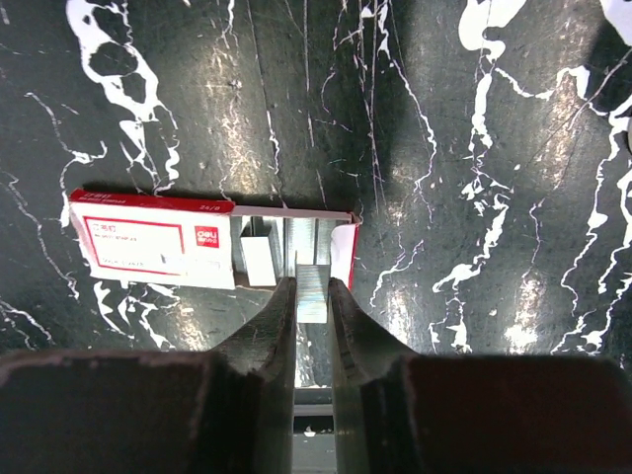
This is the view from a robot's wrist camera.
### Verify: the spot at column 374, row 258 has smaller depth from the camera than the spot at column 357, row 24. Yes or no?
No.

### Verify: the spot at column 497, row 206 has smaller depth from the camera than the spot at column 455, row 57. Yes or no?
No.

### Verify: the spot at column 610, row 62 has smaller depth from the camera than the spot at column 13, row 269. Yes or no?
Yes.

